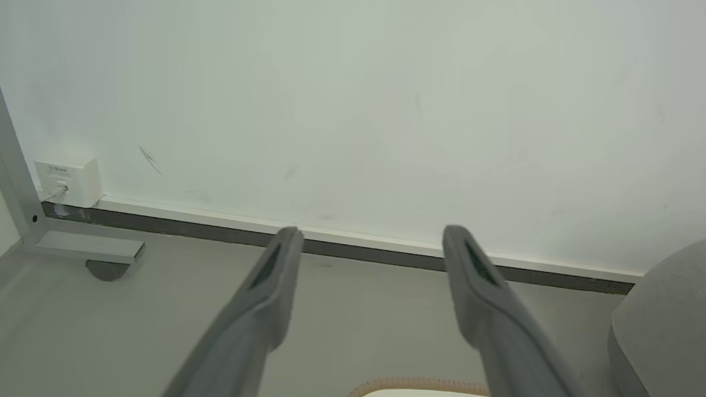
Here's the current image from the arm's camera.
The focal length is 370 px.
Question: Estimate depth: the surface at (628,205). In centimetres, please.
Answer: 72.1 cm.

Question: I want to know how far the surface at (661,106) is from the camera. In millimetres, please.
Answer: 613 mm.

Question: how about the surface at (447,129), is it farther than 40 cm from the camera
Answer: Yes.

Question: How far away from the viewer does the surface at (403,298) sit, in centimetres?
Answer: 74.6 cm.

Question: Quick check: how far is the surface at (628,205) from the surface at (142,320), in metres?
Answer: 0.942 m.

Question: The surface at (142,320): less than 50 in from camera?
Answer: Yes.

